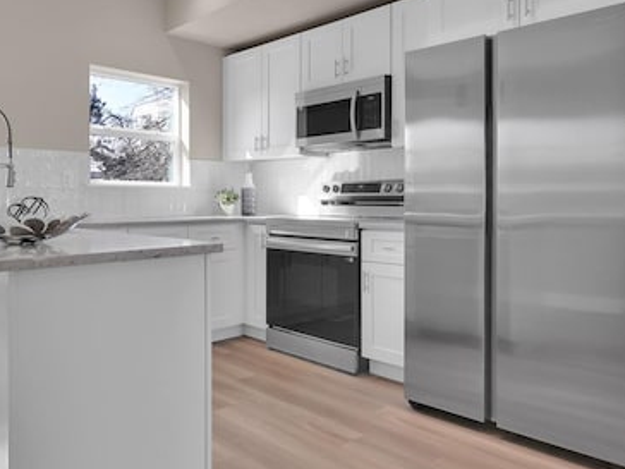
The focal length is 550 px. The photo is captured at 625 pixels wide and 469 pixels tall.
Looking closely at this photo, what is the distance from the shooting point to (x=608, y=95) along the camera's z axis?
2.33 meters

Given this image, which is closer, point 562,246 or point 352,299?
point 562,246

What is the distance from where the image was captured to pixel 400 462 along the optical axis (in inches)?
92.1

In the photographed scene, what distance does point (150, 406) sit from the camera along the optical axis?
1.56 m

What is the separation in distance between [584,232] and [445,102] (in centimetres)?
86

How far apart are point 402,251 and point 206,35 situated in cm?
245

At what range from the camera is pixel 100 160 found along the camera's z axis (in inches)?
159

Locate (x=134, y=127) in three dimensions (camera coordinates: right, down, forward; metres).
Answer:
(-1.42, -0.85, 4.26)

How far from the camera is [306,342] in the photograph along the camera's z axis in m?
3.74

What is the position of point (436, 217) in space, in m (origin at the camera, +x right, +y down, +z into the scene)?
(0.60, -0.09, 2.84)

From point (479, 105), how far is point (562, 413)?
1371mm

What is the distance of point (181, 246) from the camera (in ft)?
5.06

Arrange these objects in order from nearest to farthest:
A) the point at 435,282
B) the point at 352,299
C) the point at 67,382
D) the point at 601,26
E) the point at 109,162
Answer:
the point at 67,382, the point at 601,26, the point at 435,282, the point at 352,299, the point at 109,162

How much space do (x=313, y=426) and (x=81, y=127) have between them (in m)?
2.59

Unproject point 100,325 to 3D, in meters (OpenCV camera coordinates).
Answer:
(-0.57, 0.24, 1.43)

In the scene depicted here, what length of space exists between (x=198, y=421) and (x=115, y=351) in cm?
40

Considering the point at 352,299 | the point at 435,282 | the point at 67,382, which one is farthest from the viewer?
the point at 352,299

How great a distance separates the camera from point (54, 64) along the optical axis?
3590mm

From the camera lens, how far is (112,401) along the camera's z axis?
1467 mm

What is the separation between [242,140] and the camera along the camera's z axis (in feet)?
14.9

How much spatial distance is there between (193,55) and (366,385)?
2955mm

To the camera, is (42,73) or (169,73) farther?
(169,73)

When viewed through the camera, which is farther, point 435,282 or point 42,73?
point 42,73
